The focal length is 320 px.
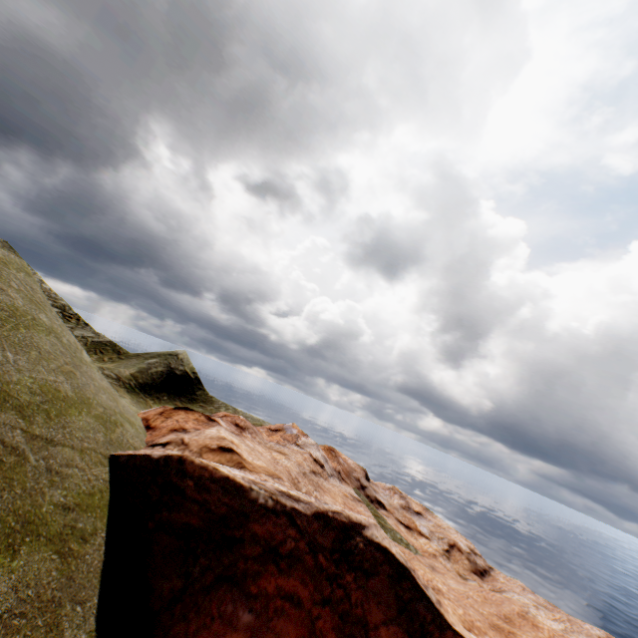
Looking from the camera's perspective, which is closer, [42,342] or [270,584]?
[270,584]

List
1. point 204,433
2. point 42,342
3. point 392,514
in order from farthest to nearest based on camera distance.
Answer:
point 392,514
point 204,433
point 42,342

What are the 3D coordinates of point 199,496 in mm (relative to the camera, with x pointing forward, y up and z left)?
(10797, -6023, 4032)

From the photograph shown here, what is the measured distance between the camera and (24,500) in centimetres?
795

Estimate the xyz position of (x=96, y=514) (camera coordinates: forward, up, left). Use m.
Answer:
(9.43, -5.79, 6.59)

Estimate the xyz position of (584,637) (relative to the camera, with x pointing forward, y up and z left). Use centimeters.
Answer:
(2372, -2368, -1975)

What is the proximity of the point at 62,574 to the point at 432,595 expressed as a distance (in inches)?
450

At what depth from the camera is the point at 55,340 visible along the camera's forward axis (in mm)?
12461

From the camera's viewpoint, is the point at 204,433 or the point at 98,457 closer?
the point at 98,457

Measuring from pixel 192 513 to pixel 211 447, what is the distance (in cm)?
316

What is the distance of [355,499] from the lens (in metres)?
21.6

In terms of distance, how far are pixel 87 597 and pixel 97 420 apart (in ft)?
18.1

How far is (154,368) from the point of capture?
1172 inches

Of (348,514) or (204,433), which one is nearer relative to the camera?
(348,514)

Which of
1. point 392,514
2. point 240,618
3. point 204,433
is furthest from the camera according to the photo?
point 392,514

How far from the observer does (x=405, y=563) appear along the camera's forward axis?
1152cm

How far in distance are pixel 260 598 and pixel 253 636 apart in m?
0.84

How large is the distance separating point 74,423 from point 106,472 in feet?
6.38

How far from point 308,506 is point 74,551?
23.1 ft

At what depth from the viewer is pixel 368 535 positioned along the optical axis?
11516 mm

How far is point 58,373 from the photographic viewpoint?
11.3m

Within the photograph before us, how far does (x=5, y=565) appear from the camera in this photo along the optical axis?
695 centimetres

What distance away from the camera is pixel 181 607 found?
9461 millimetres
